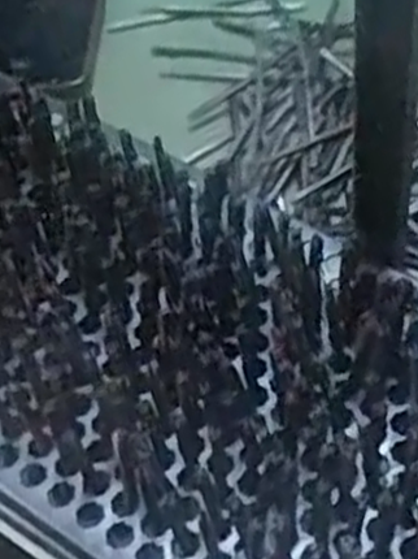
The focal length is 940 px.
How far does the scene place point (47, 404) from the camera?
0.32 metres

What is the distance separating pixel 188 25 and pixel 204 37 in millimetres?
13

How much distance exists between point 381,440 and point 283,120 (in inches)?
9.65

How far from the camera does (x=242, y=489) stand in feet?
0.98

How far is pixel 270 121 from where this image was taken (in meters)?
0.50

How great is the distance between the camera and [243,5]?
571 millimetres

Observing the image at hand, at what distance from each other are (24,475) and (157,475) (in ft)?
0.14

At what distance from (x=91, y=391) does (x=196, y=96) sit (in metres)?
0.25

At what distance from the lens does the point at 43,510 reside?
30.1cm

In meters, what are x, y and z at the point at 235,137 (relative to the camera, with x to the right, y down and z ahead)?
(0.014, -0.076, 0.503)

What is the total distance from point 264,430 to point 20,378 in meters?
0.09

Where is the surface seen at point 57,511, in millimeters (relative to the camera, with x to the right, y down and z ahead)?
(-45, 70, 298)

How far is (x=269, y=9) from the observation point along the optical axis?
57.2cm

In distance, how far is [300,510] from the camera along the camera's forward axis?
0.29 meters

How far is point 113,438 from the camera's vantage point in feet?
1.03

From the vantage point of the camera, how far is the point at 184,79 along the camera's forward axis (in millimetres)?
537

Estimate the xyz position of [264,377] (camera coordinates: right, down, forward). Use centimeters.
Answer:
(1.9, 3.3, 31.9)
